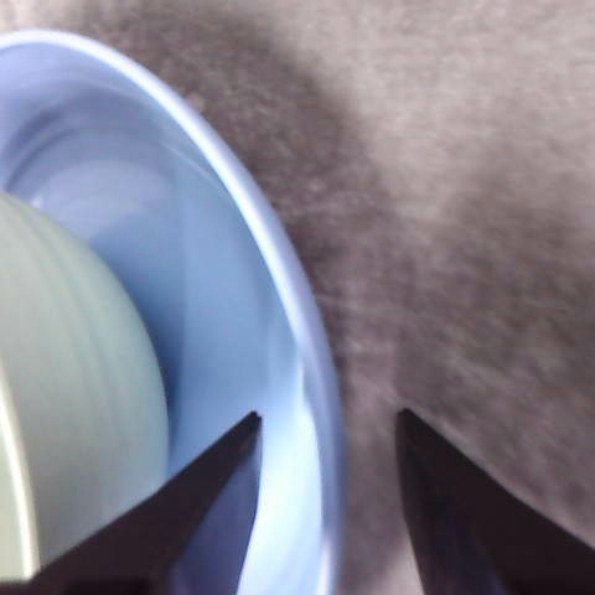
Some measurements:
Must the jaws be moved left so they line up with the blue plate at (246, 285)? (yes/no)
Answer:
Yes.
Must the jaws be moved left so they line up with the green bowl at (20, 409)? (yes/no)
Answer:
Yes.
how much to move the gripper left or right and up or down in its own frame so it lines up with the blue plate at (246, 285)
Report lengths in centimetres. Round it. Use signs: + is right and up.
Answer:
-2, 3
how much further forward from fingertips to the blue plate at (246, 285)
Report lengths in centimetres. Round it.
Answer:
2
